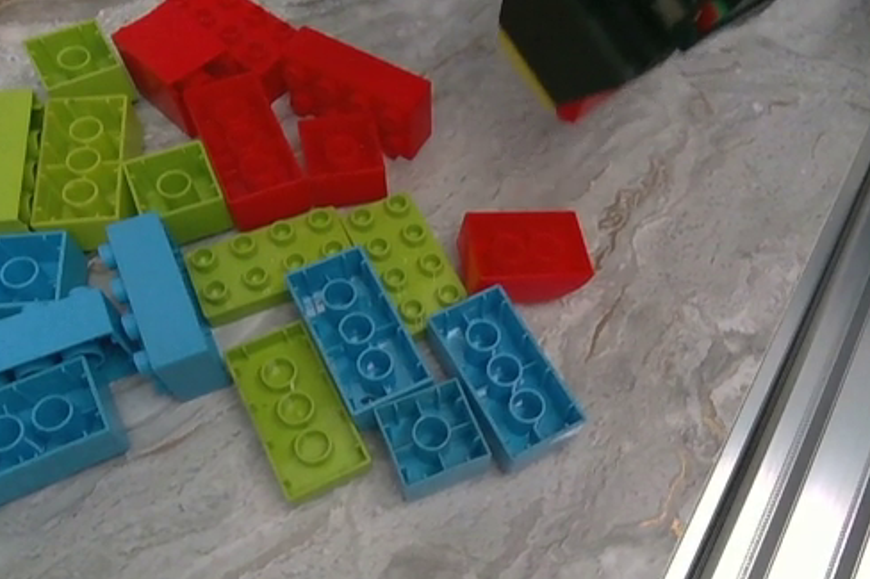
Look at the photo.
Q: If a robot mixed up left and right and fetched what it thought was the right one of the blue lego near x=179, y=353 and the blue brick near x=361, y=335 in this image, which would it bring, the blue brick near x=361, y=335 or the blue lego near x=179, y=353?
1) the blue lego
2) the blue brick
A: 1
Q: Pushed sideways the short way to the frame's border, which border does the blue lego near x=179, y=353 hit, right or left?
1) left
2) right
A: 1
